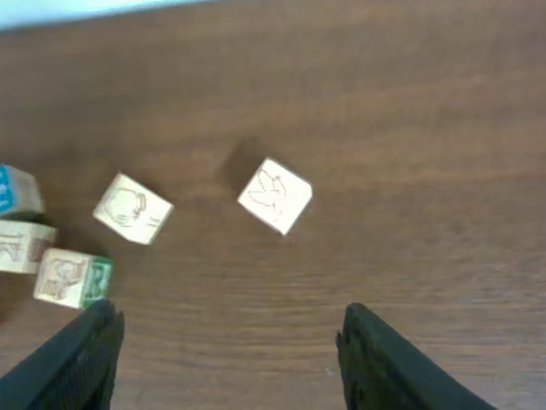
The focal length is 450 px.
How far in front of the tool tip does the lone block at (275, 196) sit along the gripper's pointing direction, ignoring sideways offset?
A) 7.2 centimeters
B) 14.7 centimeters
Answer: B
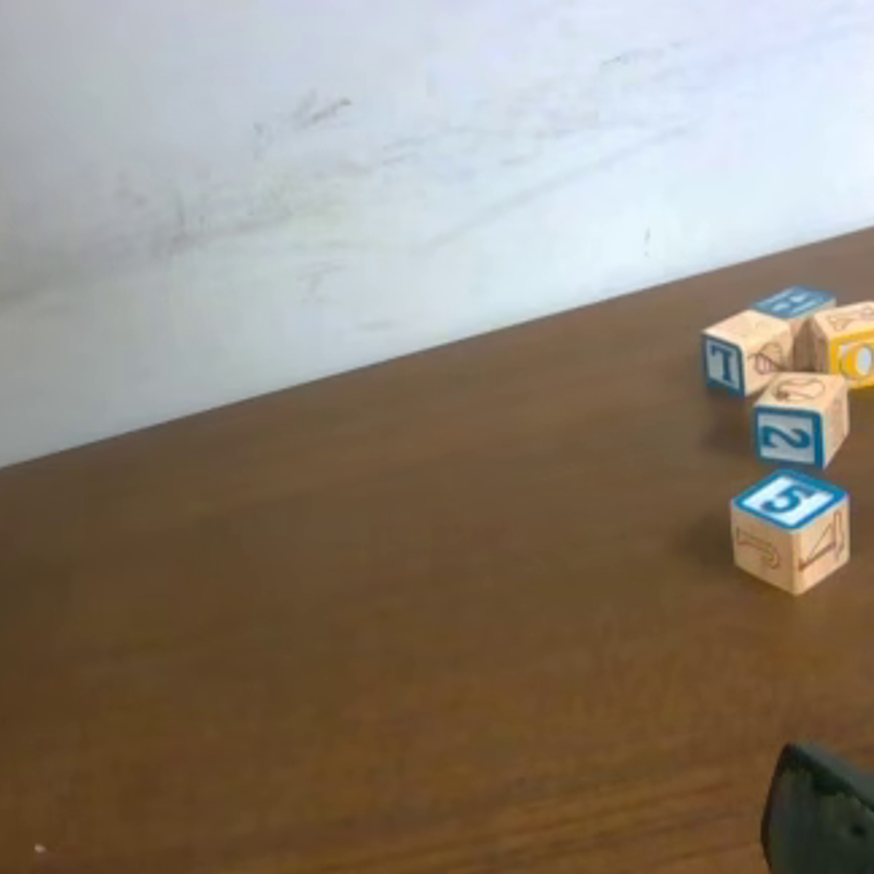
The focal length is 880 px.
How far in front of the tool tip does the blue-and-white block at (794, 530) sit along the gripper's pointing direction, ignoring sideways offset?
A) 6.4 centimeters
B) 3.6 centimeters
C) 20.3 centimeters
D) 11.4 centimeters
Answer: C
